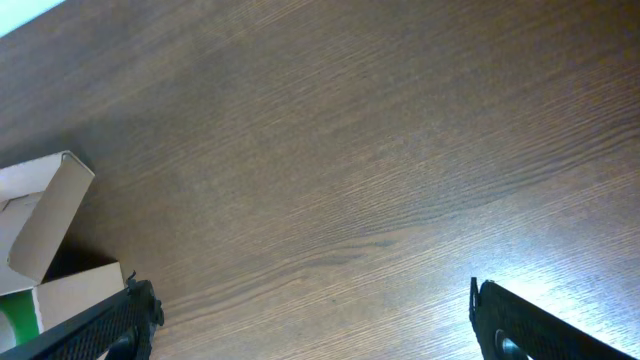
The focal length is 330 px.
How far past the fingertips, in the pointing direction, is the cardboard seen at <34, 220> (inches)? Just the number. 6.9
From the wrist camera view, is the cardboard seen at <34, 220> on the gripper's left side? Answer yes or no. yes
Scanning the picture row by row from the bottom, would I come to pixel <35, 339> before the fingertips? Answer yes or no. yes
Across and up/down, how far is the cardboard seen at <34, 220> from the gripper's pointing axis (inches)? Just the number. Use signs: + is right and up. [-10.2, -3.3]
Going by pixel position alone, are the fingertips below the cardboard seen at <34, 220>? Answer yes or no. yes
